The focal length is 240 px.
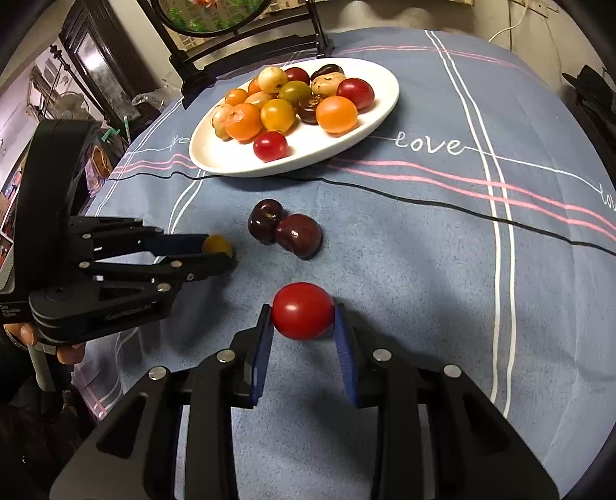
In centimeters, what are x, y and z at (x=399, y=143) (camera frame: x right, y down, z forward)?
(8.6, -9.9, 18.8)

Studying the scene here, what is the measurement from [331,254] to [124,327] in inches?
5.33

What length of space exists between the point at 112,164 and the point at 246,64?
174.9 cm

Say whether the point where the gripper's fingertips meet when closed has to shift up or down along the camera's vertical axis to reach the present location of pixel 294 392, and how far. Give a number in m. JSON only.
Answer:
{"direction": "down", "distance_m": 0.050}

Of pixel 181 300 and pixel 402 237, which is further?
pixel 181 300

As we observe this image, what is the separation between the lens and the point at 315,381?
12.7 cm

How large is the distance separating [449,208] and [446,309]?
0.072 metres

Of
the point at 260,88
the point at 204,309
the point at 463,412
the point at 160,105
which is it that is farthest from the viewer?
the point at 160,105

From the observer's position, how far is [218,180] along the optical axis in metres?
0.240

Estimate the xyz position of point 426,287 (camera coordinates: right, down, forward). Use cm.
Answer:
(7.4, 2.2, 13.1)

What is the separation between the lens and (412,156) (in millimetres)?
177

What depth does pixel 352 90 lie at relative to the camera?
193mm

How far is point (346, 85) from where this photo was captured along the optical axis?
0.635 ft

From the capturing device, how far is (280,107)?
0.694ft

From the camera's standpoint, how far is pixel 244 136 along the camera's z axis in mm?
237

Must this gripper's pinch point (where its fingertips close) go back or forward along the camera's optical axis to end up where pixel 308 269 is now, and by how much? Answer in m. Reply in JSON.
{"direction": "forward", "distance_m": 0.034}

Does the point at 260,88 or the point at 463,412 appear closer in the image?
the point at 463,412

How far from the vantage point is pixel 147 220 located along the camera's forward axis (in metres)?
0.255

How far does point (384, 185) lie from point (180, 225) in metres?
0.204

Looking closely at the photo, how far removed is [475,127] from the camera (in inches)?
6.49

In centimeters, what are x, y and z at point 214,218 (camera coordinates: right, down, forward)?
(-8.8, -3.2, 21.8)

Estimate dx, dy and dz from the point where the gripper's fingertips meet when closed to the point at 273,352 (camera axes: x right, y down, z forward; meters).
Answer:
(-0.022, 0.029, 0.013)

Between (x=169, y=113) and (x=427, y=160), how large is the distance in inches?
22.99

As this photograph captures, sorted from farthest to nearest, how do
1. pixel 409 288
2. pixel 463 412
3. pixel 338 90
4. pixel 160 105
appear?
pixel 160 105, pixel 338 90, pixel 409 288, pixel 463 412

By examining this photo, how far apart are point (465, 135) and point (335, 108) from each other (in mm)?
127

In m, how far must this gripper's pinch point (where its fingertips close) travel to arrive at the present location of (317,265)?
0.043

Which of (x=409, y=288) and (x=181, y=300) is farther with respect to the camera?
(x=181, y=300)
